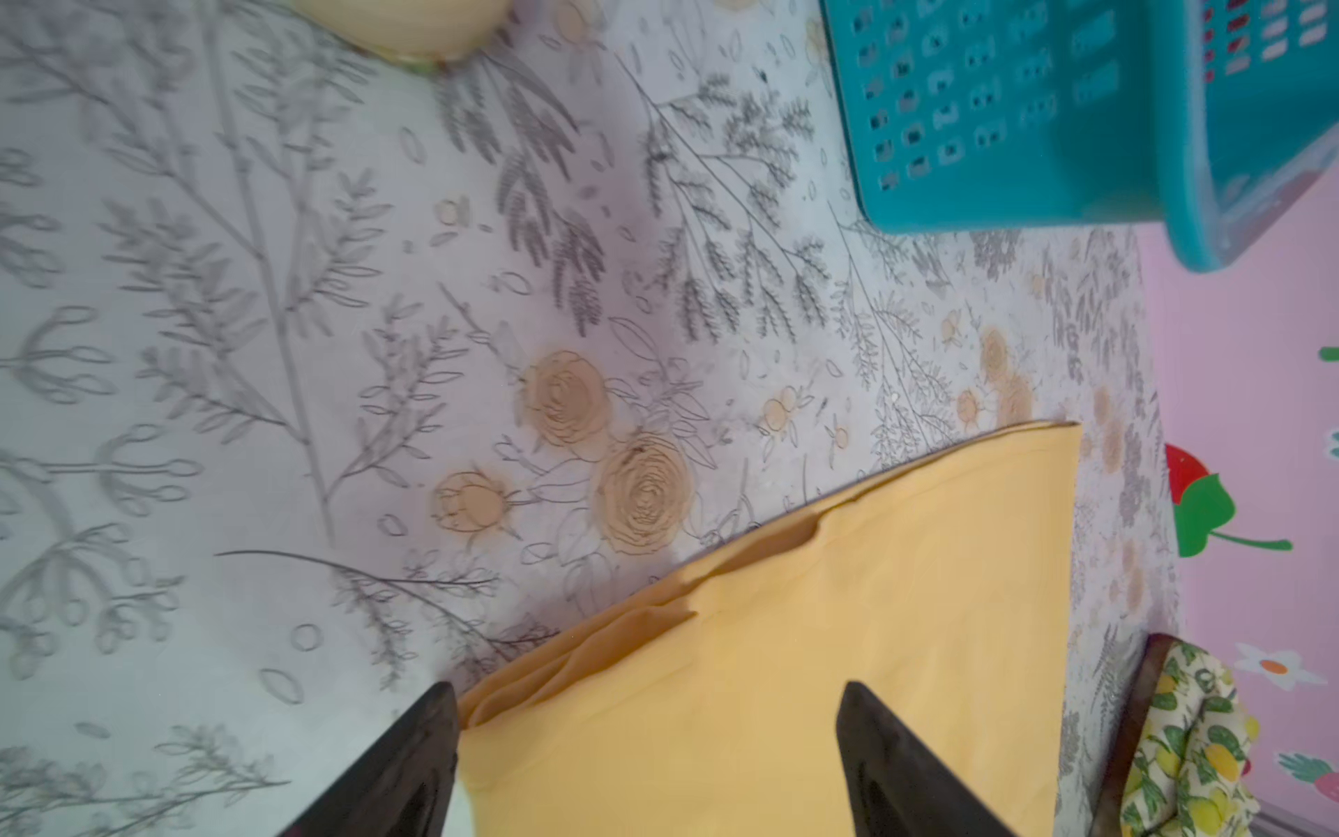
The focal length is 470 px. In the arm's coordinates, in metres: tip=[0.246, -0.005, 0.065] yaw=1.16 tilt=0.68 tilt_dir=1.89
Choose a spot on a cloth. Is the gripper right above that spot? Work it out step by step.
Cloth: pixel (662, 722)
Spot straight below the gripper: (546, 609)
Error right in the picture ≈ 0.042 m
Error up in the picture ≈ -0.046 m
Picture right, in the arm's axes = (cos(yaw), sin(yaw)) = (cos(1.16), sin(1.16)) = (0.399, 0.917)
Picture up, in the arm's axes = (-sin(yaw), cos(yaw)) = (-0.917, 0.399)
Move = error right × picture right + error up × picture up = 0.042 × (0.399, 0.917) + (-0.046) × (-0.917, 0.399) = (0.059, 0.020) m
Goal = tip + move = (0.246, -0.005) + (0.059, 0.020) = (0.305, 0.015) m
Distance to move = √(0.059² + 0.020²) = 0.062 m
Lined up (within 0.02 m)? 0.062 ≥ 0.02, so no
